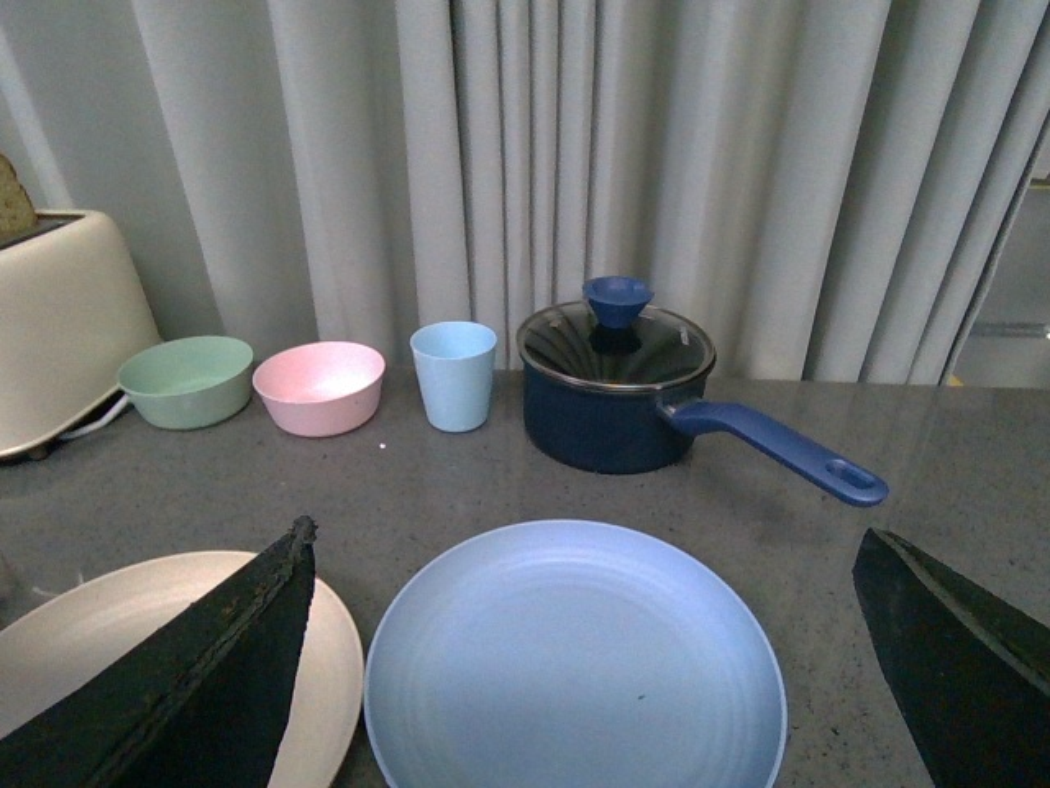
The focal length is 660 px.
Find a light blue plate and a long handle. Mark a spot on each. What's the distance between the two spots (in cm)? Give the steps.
Light blue plate: pixel (560, 652), depth: about 38.5 cm
Long handle: pixel (855, 485), depth: about 37.3 cm
Offset in the image plane: about 19.6 cm
Depth offset = 38.5 - 37.3 = 1.2 cm
Straight-line distance = sqrt(offset in the image plane^2 + depth offset^2) = sqrt(19.6^2 + 1.2^2) = 19.6 cm
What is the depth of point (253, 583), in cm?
8.4
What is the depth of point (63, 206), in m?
0.621
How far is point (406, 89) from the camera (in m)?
0.556
